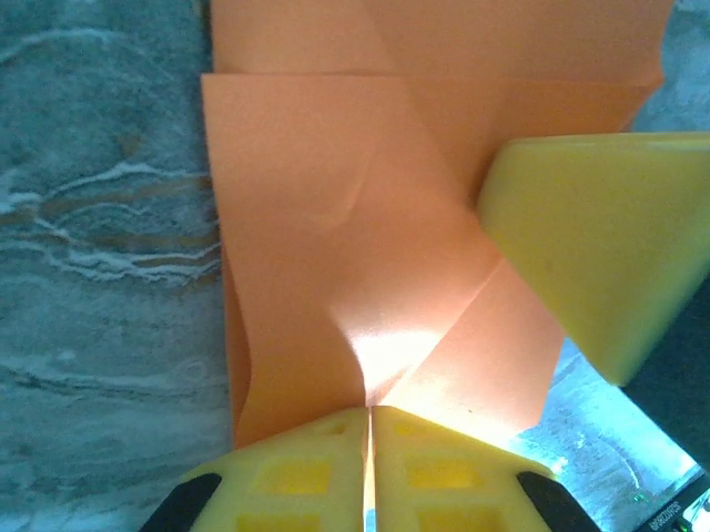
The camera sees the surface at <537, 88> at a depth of 8.0cm.
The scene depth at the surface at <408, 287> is 8.3cm.
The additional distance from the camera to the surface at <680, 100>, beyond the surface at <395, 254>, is 3.2cm.
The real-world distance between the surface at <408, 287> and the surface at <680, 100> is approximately 9.0cm.
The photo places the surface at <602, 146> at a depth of 6.2cm.
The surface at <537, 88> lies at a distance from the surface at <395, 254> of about 4.1cm.
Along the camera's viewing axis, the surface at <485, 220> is 8.0cm out.
